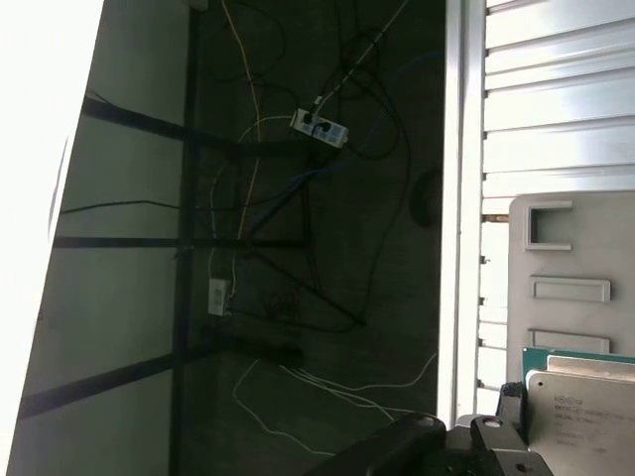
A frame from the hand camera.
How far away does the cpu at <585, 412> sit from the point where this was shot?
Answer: The camera sees the cpu at <585, 412> at a depth of 0.127 meters.
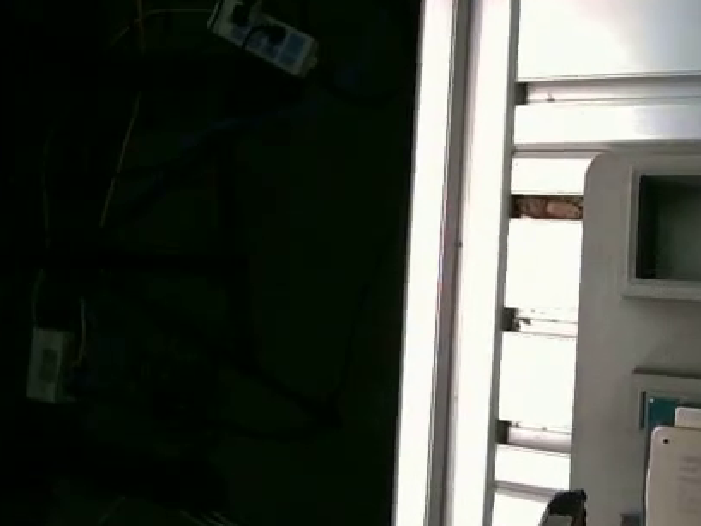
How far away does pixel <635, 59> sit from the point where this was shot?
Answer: The camera sees pixel <635, 59> at a depth of 0.212 meters.
